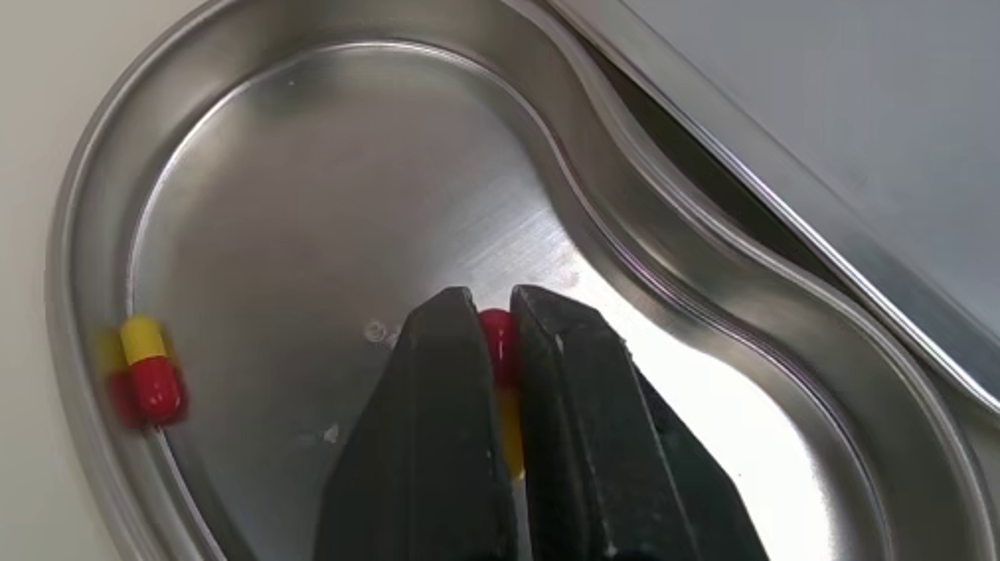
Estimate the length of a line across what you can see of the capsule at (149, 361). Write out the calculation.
Actual size ≈ 2.1 cm
Edge pixels: (137, 314), (166, 421)
Size in the image = √((166 - 137)² + (421 - 314)²) = 111 px
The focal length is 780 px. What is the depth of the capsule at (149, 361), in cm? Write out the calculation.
Distance = focal length × actual size / size in the image = 780 × 2.1 / 111 = 14.8 cm
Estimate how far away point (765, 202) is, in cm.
13.9
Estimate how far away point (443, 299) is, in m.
0.093
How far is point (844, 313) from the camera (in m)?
0.131
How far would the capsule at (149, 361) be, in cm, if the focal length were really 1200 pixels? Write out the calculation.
Distance = focal length × actual size / size in the image = 1200 × 2.1 / 111 = 22.7 cm
